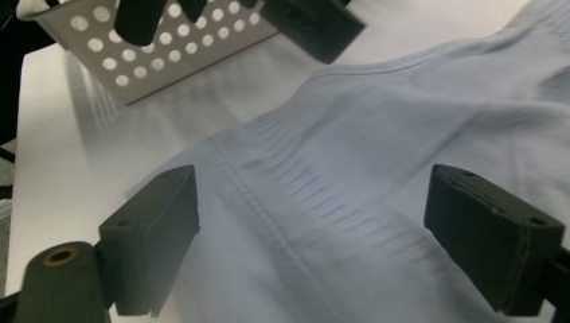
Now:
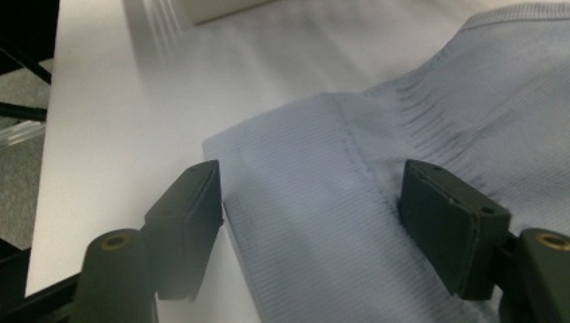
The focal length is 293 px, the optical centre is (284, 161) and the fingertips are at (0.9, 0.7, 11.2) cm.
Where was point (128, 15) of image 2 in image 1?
[75, 104]
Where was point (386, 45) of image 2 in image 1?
[263, 101]
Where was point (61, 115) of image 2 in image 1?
[23, 192]
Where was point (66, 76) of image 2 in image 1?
[27, 161]
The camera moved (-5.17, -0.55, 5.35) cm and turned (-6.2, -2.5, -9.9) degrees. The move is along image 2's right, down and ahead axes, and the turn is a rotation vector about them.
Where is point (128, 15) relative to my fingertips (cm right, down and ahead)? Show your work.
In image 1: (75, 104)
Lens distortion: small
Corrected for the turn = (75, 104) rotated by (6.2, 2.5, 9.9) degrees = (103, 38)
Parallax in x = 103 - 128 = -25 px
Pixels from centre = 103 - 284 = -181 px
Depth = (focal length * move right - pixels from centre * move ahead) / parallax = (293 * (-5.17) - (-181) * 5.35) / (-25) = (-1514.81 - (-968.35)) / (-25) = -546.46 / (-25) = 21.9 cm
Right of the camera: about -11.8 cm
Down from the camera: about -11.0 cm
Offset = (right, down, depth) - fingertips = (-11.8, -11.0, 21.9) - (0.9, 0.7, 11.2) = (-12.7, -11.7, 10.7) cm
Is that point where the fingertips would close? no
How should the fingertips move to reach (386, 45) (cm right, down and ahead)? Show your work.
In image 1: (263, 101)
Lens distortion: small
Corrected for the turn = (263, 101) rotated by (6.2, 2.5, 9.9) degrees = (289, 66)
Parallax in x = 289 - 386 = -97 px
Pixels from centre = 289 - 284 = 5 px
Depth = (focal length * move right - pixels from centre * move ahead) / parallax = (293 * (-5.17) - 5 * 5.35) / (-97) = (-1514.81 - 26.75) / (-97) = -1541.56 / (-97) = 15.9 cm
Right of the camera = (x - centre x) * depth / focal length = (386 - 284) * 15.9 / 293 = 5.5 cm
Down from the camera = (y - centre y) * depth / focal length = (45 - 161) * 15.9 / 293 = -6.3 cm
Offset = (right, down, depth) - fingertips = (5.5, -6.3, 15.9) - (0.9, 0.7, 11.2) = (4.6, -7.0, 4.7) cm
Is that point where the fingertips would close? no
